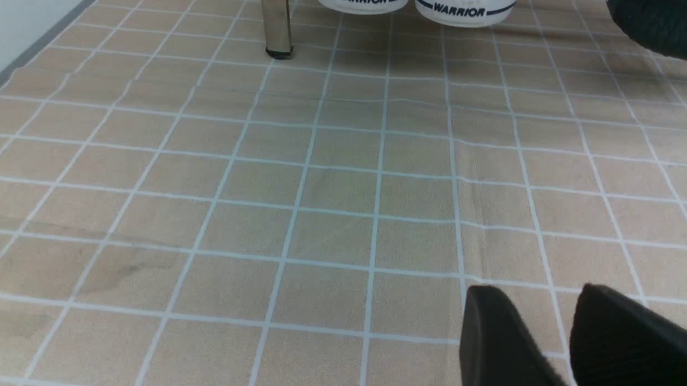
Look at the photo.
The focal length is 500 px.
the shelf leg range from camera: 399 mm.
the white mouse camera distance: Not in this picture.
